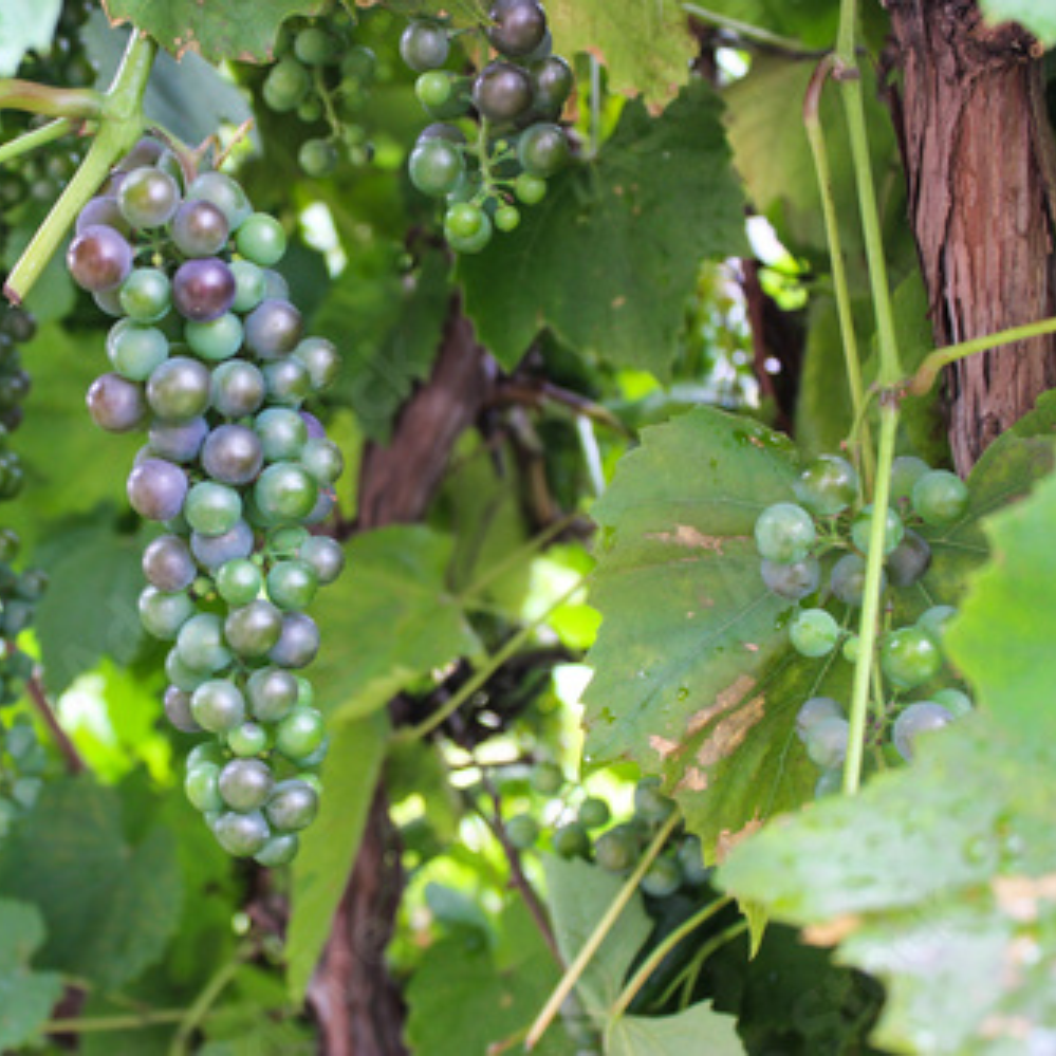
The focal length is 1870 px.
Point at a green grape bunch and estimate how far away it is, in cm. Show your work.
Position in the image: (220, 477)
Edge pixels: (169, 153), (277, 864)
Apparent size = √((277 - 169)² + (864 - 153)²) = 719 px
Actual size ≈ 16.7 cm
Depth = focal length · actual size / apparent size = 1870 · 16.7 / 719 = 43.4 cm
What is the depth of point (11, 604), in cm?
66.8
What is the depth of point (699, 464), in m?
0.513
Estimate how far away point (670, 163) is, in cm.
66.8
